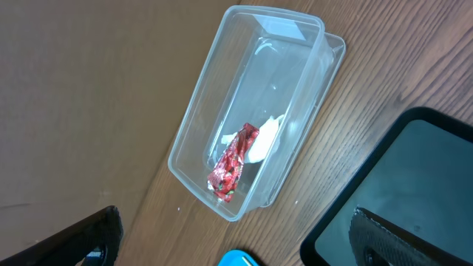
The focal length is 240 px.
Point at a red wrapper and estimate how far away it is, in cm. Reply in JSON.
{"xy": [224, 176], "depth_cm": 40.9}
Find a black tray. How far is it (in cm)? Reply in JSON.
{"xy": [424, 114], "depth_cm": 31.0}
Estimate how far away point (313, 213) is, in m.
0.388
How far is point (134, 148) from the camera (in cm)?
54.4
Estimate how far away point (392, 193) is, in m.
0.326
